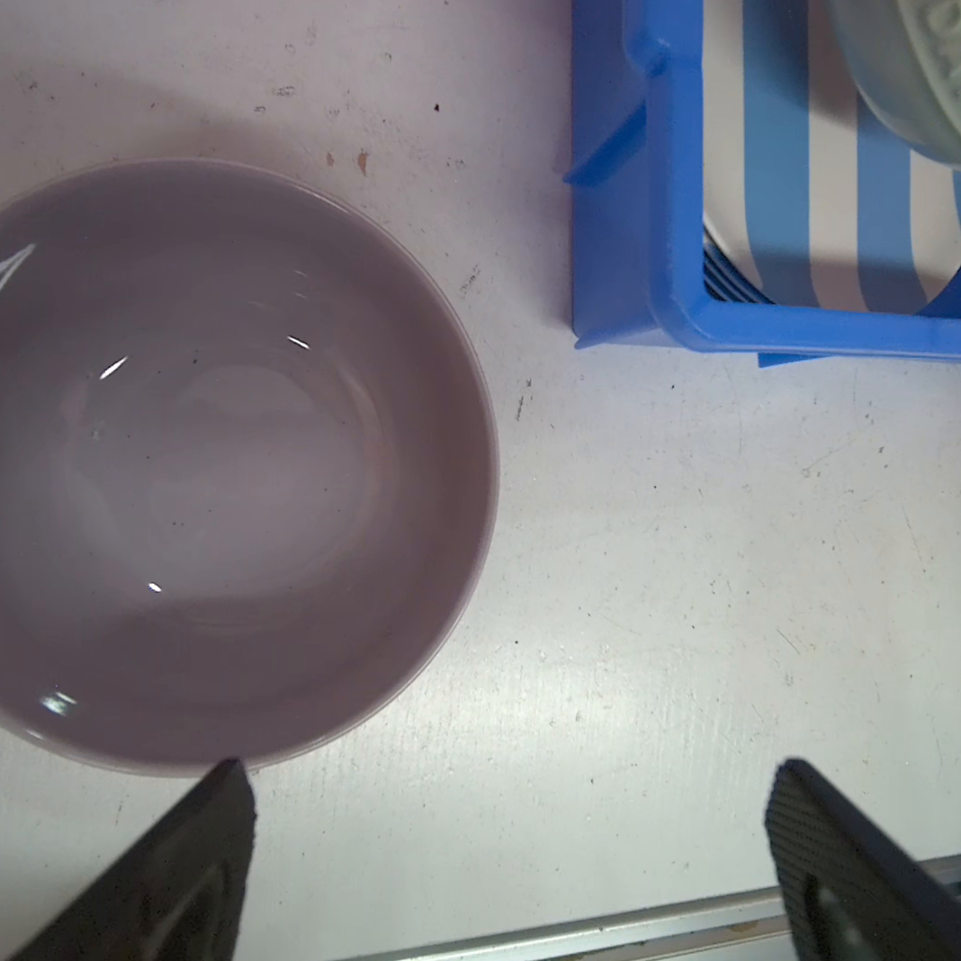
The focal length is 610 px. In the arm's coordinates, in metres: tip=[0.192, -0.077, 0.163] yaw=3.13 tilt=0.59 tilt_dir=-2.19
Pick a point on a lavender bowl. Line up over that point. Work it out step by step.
Lavender bowl: at (175, 439)
Going straight down, the gripper lands at: (383, 620)
Offset right in the picture: about -0.068 m
Offset up in the picture: about 0.057 m
Picture right, in the arm's axes = (cos(yaw), sin(yaw)) = (cos(3.13), sin(3.13)) = (-1.000, 0.012)
Picture up, in the arm's axes = (-sin(yaw), cos(yaw)) = (-0.012, -1.000)
Move = offset right * picture right + offset up * picture up = -0.068 * (-1.000, 0.012) + 0.057 * (-0.012, -1.000) = (0.067, -0.058) m
New position = tip + move = (0.192, -0.077) + (0.067, -0.058) = (0.259, -0.135) m
Length of the move = sqrt(0.067^2 + (-0.058)^2) = 0.089 m
Lined up before moving (within 0.02 m)? 0.089 >= 0.02, so no
